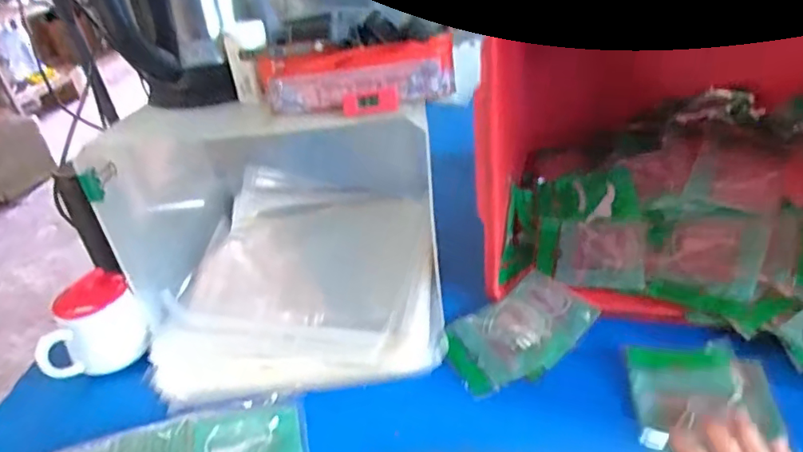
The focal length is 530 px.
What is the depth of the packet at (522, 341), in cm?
62.5
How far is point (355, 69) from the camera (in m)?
0.502
